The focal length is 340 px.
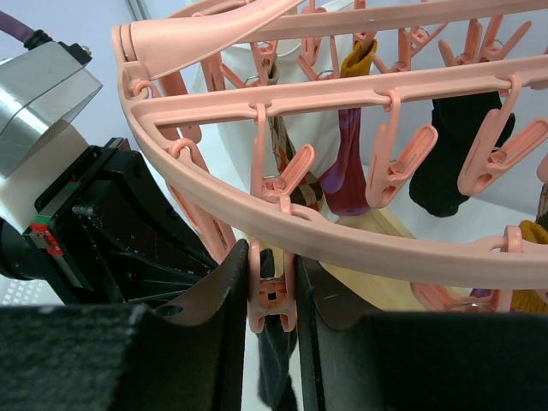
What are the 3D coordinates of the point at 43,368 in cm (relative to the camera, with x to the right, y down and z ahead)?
(-2.3, 1.7, 3.4)

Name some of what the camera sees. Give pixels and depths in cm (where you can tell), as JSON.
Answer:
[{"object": "hanger", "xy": [360, 247]}, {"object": "pink clip", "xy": [271, 304], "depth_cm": 13.7}]

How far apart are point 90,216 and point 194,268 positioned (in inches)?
2.88

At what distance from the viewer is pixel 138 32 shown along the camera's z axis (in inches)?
6.83

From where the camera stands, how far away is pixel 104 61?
0.818 meters

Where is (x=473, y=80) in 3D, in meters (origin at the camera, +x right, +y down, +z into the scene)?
(0.089, -0.053, 0.155)

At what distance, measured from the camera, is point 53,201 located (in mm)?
160

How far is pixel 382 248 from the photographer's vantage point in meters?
0.104

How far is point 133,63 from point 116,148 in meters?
0.046

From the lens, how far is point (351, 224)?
629 mm

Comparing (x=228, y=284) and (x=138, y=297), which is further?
(x=138, y=297)

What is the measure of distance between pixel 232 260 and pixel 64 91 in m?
0.097

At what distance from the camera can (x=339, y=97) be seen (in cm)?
15.1

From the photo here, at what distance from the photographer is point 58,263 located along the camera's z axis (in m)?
0.165

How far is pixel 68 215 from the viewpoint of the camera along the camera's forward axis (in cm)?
15.8

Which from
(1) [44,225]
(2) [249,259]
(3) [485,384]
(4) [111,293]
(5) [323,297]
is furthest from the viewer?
(4) [111,293]

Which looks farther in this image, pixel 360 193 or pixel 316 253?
pixel 360 193
